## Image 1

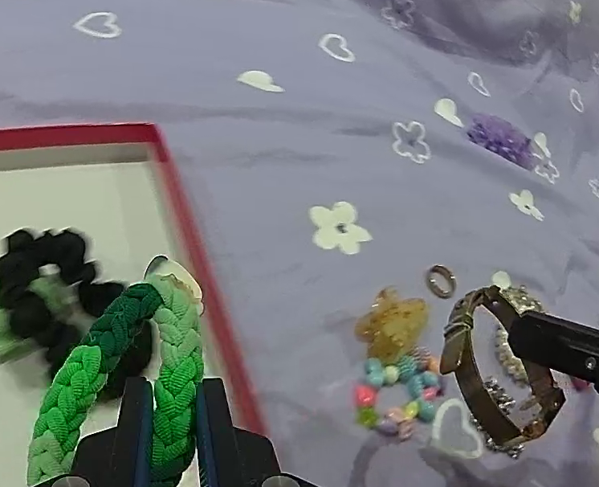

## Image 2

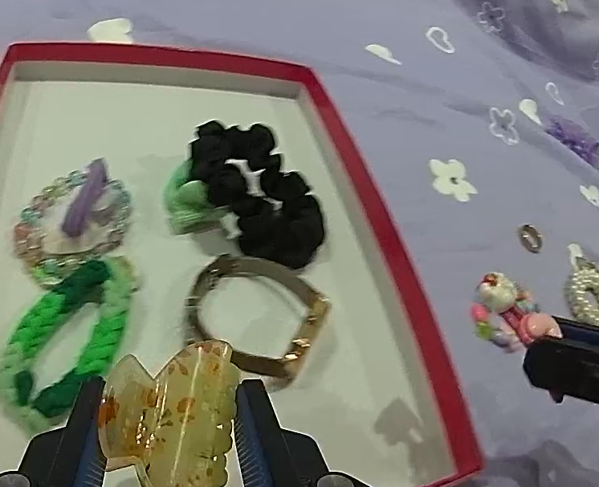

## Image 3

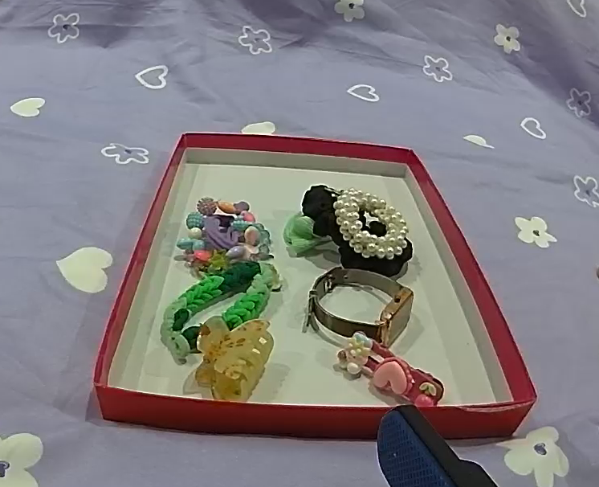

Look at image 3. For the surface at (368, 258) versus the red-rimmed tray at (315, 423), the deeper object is the surface at (368, 258).
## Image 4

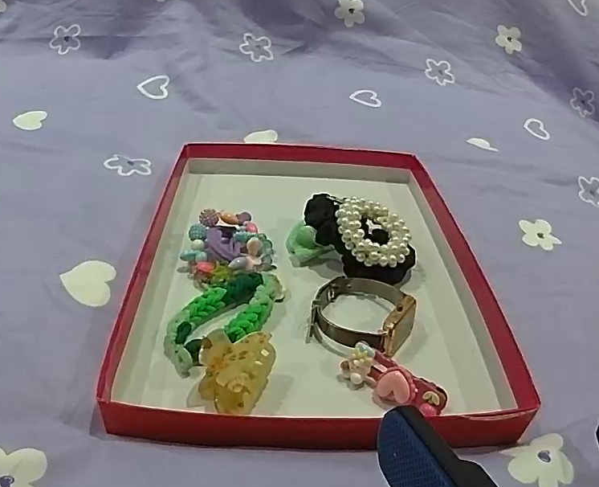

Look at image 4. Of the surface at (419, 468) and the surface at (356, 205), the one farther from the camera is the surface at (356, 205).
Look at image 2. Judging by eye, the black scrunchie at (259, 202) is 24 centimeters from the camera.
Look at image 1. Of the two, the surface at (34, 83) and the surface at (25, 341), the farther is the surface at (34, 83).
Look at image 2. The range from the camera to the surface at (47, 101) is 27 centimeters.
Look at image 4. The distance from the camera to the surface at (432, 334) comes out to 29 centimeters.
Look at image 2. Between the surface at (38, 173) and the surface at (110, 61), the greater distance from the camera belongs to the surface at (110, 61).
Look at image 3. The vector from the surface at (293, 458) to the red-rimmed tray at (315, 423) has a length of 2 centimeters.
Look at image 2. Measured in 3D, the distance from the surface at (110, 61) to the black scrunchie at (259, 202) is 16 centimeters.
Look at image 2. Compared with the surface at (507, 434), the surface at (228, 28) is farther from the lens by 15 centimeters.
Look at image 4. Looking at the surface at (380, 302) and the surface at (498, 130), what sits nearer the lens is the surface at (380, 302).
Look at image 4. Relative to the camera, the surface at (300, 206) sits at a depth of 40 centimeters.
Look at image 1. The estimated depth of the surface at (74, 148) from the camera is 28 centimeters.
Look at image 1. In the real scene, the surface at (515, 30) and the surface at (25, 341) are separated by 72 centimeters, point to point.
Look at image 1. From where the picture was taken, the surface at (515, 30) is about 63 centimeters away.
